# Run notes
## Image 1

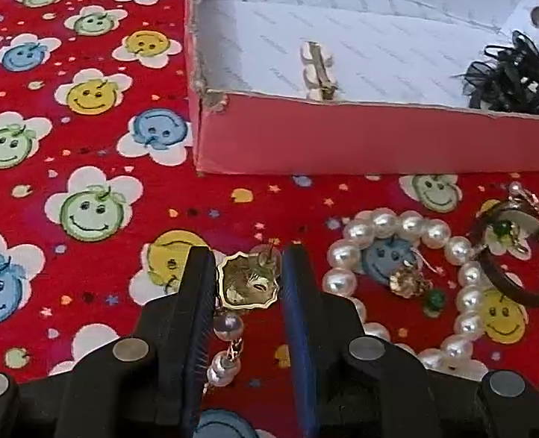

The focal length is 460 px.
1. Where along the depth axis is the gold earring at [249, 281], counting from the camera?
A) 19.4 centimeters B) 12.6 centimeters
B)
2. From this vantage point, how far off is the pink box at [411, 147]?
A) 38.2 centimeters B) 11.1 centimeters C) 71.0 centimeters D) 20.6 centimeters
D)
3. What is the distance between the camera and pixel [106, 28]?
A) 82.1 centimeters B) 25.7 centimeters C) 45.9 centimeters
B)
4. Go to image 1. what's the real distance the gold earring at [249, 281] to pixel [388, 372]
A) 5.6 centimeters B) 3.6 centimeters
A)
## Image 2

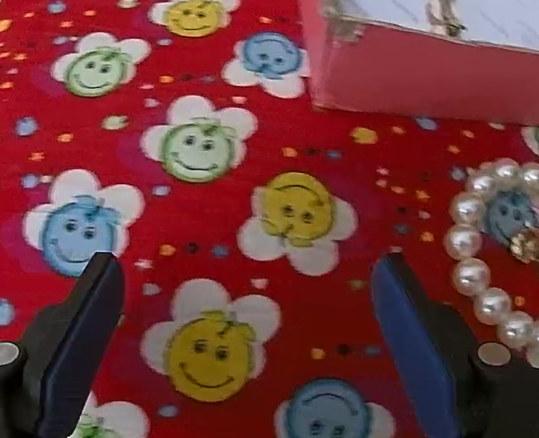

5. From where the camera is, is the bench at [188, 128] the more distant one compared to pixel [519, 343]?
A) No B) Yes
B)
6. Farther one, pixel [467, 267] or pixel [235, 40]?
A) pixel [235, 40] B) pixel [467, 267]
A)
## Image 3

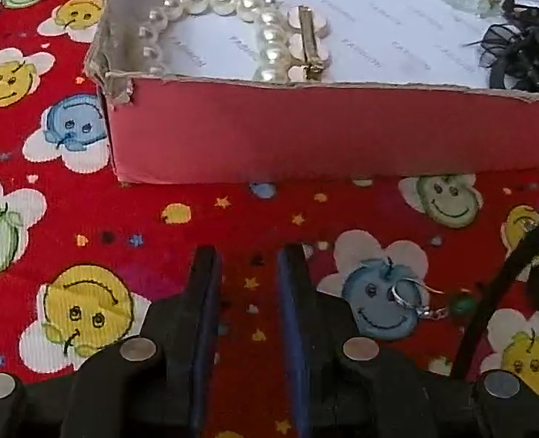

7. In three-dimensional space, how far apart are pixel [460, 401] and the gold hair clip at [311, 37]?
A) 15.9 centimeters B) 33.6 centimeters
A)
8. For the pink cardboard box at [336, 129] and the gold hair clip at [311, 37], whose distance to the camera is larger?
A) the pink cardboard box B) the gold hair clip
B)
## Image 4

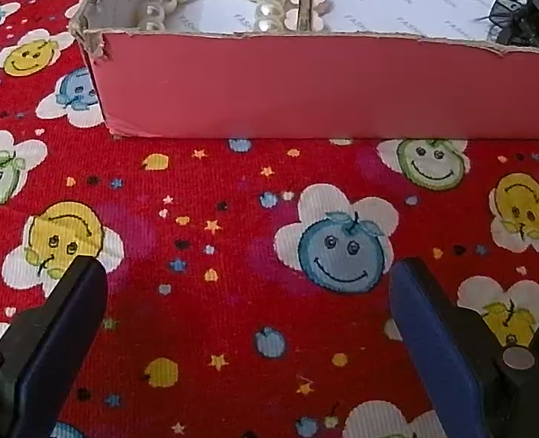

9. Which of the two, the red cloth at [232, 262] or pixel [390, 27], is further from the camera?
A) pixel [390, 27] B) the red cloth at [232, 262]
A)
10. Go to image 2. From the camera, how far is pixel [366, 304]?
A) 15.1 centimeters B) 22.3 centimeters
A)
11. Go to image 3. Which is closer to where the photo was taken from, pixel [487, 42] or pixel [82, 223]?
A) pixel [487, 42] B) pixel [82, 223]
B)
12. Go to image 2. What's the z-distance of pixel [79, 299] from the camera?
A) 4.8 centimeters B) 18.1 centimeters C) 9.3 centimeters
C)
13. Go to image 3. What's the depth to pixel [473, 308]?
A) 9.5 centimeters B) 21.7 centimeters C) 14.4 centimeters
C)
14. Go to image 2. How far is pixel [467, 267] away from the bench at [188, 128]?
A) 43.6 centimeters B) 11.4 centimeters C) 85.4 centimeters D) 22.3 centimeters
B)
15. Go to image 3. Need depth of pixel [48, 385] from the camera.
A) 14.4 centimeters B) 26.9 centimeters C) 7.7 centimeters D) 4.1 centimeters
C)
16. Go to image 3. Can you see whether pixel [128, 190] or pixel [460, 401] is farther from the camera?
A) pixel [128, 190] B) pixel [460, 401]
A)
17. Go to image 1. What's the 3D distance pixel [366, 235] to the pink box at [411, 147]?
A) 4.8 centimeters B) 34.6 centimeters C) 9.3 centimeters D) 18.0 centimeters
A)
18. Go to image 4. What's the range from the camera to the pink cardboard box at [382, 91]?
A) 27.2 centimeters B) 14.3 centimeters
B)
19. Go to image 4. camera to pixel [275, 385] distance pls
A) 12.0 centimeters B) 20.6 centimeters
A)
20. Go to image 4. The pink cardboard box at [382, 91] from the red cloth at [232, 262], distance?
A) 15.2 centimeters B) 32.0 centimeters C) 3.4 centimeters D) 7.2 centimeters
D)
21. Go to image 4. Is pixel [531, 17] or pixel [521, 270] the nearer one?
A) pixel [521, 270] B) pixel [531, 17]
A)
